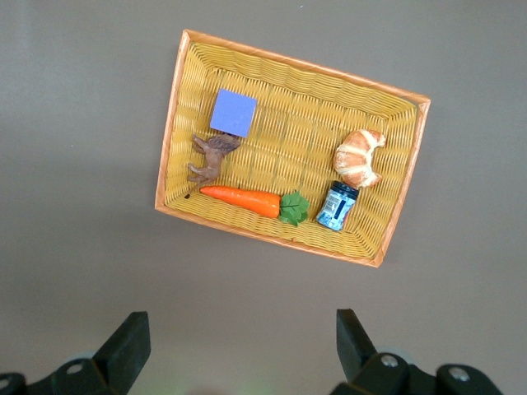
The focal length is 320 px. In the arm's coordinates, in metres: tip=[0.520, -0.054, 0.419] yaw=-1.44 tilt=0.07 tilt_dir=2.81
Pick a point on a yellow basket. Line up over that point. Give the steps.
Yellow basket: at (311, 104)
Spot straight below the gripper: (263, 192)
Error right in the image ≈ 0.083 m
Error up in the image ≈ 0.148 m
Image right, in the arm's axes = (cos(yaw), sin(yaw)) = (cos(-1.44), sin(-1.44)) = (0.130, -0.991)
Image up, in the arm's axes = (-sin(yaw), cos(yaw)) = (0.991, 0.130)
Move = error right · image right + error up · image up = 0.083 · (0.130, -0.991) + 0.148 · (0.991, 0.130) = (0.157, -0.063) m
New position = tip + move = (0.520, -0.054) + (0.157, -0.063) = (0.677, -0.117) m
Distance to move = √(0.157² + (-0.063)²) = 0.169 m
Lined up before the move (within 0.02 m)? 0.169 ≥ 0.02, so no
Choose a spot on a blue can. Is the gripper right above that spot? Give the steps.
Blue can: at (341, 199)
Spot straight below the gripper: (263, 192)
Error right in the image ≈ 0.129 m
Error up in the image ≈ -0.009 m
Image right, in the arm's axes = (cos(yaw), sin(yaw)) = (cos(-1.44), sin(-1.44)) = (0.130, -0.991)
Image up, in the arm's axes = (-sin(yaw), cos(yaw)) = (0.991, 0.130)
Move = error right · image right + error up · image up = 0.129 · (0.130, -0.991) + (-0.009) · (0.991, 0.130) = (0.008, -0.129) m
New position = tip + move = (0.520, -0.054) + (0.008, -0.129) = (0.528, -0.183) m
Distance to move = √(0.008² + (-0.129)²) = 0.129 m
Lined up (within 0.02 m)? 0.129 ≥ 0.02, so no
